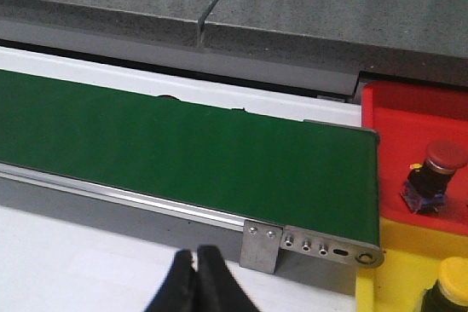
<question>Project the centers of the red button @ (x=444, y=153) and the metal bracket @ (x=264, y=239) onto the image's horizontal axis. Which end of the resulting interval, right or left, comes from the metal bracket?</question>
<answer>Left.</answer>
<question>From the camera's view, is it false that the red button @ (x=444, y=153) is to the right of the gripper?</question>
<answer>No.</answer>
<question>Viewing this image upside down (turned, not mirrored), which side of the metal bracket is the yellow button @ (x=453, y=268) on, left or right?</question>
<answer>Left.</answer>
